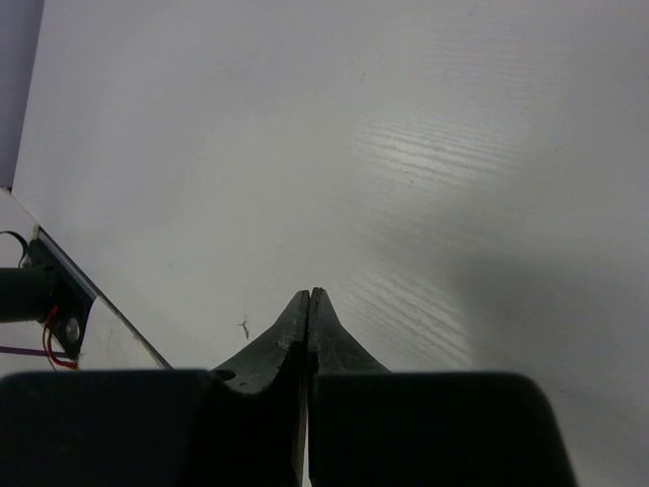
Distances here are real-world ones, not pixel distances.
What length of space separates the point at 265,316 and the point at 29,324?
45.0cm

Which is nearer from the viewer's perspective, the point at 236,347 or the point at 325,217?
the point at 325,217

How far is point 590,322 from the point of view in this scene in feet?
0.501

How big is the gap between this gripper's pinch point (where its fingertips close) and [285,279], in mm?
105

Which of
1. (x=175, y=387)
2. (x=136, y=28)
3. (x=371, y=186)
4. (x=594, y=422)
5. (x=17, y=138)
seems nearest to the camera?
(x=175, y=387)

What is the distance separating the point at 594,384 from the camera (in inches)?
5.94

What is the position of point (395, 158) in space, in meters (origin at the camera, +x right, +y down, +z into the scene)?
(0.036, -0.046, 0.208)

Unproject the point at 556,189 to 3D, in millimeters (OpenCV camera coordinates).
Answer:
(94, -23, 162)

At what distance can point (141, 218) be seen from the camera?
36.6 centimetres

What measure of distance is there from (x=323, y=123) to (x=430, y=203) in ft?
0.282

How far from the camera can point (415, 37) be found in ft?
0.671

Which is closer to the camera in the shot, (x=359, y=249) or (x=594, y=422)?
(x=594, y=422)

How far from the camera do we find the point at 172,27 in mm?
349

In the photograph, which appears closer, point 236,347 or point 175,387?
point 175,387

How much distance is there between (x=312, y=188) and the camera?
0.793 ft

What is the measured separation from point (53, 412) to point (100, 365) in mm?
433

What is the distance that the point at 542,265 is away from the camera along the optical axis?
164 millimetres

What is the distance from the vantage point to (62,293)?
457 mm

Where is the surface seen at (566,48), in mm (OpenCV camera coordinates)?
(98, -81, 162)

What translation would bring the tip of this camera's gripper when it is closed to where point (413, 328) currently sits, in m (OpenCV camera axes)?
(0.048, 0.021, 0.049)

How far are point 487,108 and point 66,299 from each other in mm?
471

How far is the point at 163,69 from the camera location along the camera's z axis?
355mm

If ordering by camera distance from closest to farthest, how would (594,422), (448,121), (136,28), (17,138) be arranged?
(594,422) < (448,121) < (136,28) < (17,138)

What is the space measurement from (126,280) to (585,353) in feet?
1.201

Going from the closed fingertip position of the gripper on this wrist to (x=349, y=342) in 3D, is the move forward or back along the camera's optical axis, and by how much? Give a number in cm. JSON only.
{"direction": "back", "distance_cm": 5.6}

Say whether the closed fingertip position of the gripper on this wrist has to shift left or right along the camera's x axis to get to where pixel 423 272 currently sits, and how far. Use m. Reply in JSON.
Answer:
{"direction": "right", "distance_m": 0.052}

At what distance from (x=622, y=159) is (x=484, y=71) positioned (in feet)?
0.229
